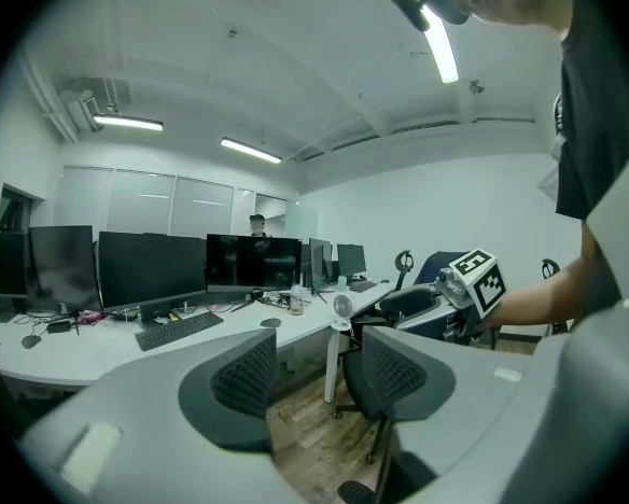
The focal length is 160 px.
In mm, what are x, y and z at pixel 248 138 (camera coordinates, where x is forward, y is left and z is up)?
(3113, 1535, 2584)

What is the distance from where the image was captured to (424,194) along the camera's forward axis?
228.9 cm

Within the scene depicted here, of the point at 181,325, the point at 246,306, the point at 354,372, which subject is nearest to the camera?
the point at 181,325

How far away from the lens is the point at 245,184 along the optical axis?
11.019ft

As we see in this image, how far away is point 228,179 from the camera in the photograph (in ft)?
10.168

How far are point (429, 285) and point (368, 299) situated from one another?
1.072 meters

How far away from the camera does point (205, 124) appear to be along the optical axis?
2.501 metres

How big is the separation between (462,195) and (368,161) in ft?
6.244

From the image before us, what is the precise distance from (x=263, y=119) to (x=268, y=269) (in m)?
3.017

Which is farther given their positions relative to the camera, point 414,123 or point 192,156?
point 192,156

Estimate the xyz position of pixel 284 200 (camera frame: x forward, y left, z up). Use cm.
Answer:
(413.9, 78.8, 135.0)

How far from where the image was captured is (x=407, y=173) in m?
2.471

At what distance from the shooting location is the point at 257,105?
2.217 meters

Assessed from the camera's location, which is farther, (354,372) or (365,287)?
(365,287)

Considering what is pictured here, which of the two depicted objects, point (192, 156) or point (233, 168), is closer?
point (192, 156)

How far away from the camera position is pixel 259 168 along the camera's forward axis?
3.528 m

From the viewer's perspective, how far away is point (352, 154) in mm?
3246

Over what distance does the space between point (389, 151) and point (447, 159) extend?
111.4cm

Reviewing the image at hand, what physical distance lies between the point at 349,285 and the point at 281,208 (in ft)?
10.272

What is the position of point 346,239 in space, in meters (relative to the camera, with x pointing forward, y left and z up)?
(3.269, -0.650, 0.254)

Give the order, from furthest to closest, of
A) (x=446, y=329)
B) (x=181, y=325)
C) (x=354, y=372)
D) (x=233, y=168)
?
(x=233, y=168) > (x=354, y=372) > (x=181, y=325) > (x=446, y=329)

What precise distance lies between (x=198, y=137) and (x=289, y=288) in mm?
3659

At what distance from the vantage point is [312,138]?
317.2cm
